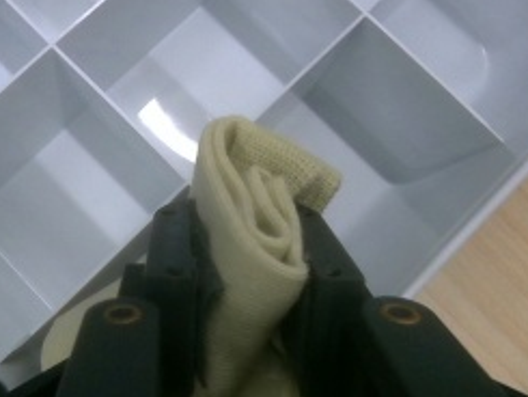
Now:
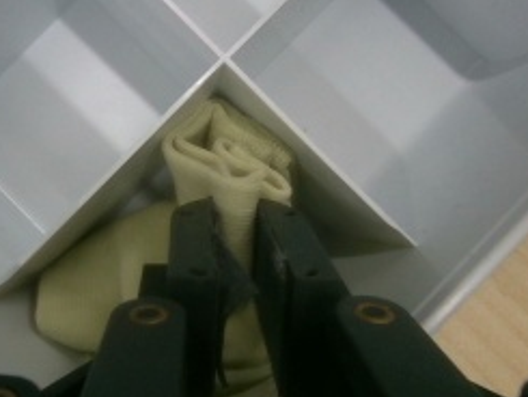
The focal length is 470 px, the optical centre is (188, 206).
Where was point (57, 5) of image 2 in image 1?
[63, 119]
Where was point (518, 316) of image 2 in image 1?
hidden
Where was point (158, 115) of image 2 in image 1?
[145, 211]
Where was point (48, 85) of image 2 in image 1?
[54, 182]
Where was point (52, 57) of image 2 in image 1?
[59, 159]
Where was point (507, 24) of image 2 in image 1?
[415, 145]
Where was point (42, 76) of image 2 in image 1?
[49, 175]
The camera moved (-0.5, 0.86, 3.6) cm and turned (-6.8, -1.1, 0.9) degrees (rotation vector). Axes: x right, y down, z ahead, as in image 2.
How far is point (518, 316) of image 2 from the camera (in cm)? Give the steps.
Same point in image 1: hidden, so can't triangulate
Depth by eye ≈ 15.9 cm
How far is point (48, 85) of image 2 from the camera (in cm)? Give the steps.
Same point in image 1: (54, 182)
Lens distortion: small
With the camera's turn undone = (54, 182) rotated by (6.8, 1.1, -0.9) degrees = (61, 128)
Disparity in y = 128 − 85 = 43 px
Pixels from centre = 128 − 206 = -78 px
Depth = (focal length × move down − pixels from centre × move ahead) ÷ disparity = (470 × 0.86 − (-78) × 3.6) ÷ 43 = (404.2 − (-280.8)) ÷ 43 = 685 ÷ 43 = 15.9 cm
